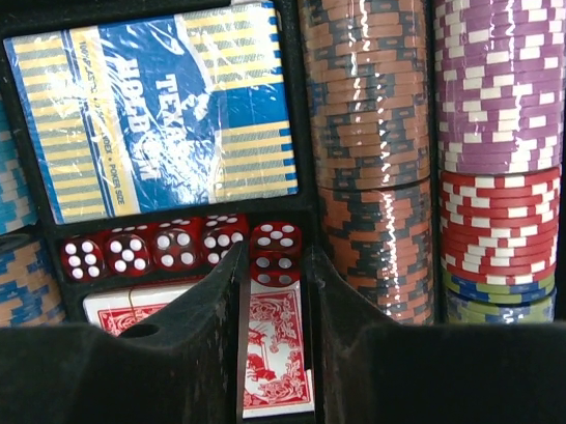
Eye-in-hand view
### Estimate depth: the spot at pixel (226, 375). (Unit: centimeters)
9.2

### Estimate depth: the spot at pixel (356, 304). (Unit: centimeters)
8.8

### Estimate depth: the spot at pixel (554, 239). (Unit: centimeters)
13.3

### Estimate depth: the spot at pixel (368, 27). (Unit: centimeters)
11.2

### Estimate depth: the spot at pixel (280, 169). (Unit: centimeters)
14.3

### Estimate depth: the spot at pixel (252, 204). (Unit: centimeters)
14.9

